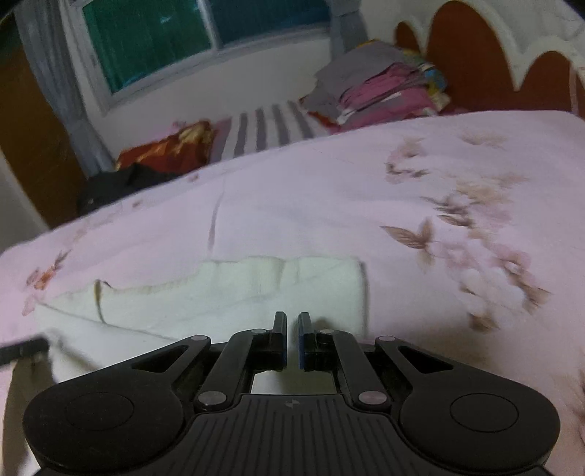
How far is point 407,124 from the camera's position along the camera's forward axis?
347 millimetres

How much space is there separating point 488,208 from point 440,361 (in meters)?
0.217

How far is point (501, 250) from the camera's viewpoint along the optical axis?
0.174m

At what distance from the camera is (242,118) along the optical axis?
4.338 feet

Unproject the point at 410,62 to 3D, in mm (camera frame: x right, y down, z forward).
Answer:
(500, -779, 832)

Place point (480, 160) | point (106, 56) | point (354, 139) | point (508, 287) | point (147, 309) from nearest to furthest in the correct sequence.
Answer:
1. point (508, 287)
2. point (147, 309)
3. point (480, 160)
4. point (354, 139)
5. point (106, 56)

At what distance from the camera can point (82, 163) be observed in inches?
47.61

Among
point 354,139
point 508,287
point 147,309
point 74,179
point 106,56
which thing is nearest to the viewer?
point 508,287

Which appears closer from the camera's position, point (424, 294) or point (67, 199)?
point (424, 294)

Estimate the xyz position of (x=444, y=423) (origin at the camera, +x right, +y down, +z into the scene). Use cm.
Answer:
(3.3, 3.7, 4.1)

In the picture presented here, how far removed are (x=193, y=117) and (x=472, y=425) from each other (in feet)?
5.569

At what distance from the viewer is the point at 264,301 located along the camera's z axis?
19.7cm

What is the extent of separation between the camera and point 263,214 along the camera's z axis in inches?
10.61

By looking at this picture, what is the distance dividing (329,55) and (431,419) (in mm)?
1693

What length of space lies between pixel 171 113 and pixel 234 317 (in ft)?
5.224

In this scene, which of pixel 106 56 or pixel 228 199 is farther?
pixel 106 56

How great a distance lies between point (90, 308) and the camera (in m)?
0.233

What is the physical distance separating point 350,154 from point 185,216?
0.216m

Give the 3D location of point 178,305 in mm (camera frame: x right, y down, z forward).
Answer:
(-95, 47, 213)

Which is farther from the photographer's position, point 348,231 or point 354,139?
point 354,139

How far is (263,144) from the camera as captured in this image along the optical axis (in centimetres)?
102.8

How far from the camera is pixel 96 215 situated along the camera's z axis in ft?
1.262

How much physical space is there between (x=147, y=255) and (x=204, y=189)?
0.117 metres
